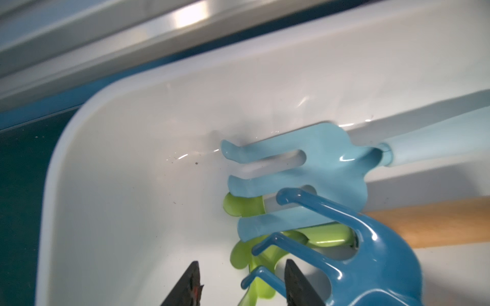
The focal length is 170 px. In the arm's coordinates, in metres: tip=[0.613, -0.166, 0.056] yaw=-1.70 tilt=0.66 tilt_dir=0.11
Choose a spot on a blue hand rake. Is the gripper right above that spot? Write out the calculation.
Blue hand rake: at (371, 264)
Where the gripper would land: (250, 241)
Offset right in the image ≈ 0.069 m
Offset up in the image ≈ -0.004 m
Image right, in the arm's axes = (cos(yaw), sin(yaw)) = (cos(-1.70), sin(-1.70)) = (-0.129, -0.992)
Image up, in the arm's axes = (-sin(yaw), cos(yaw)) = (0.992, -0.129)
Move = offset right × image right + offset up × image up = 0.069 × (-0.129, -0.992) + (-0.004) × (0.992, -0.129) = (-0.013, -0.068) m
Goal = tip + move = (0.613, -0.166) + (-0.013, -0.068) = (0.600, -0.234) m
Length of the move = √((-0.013)² + (-0.068)²) = 0.069 m
Lined up (within 0.02 m)? 0.069 ≥ 0.02, so no
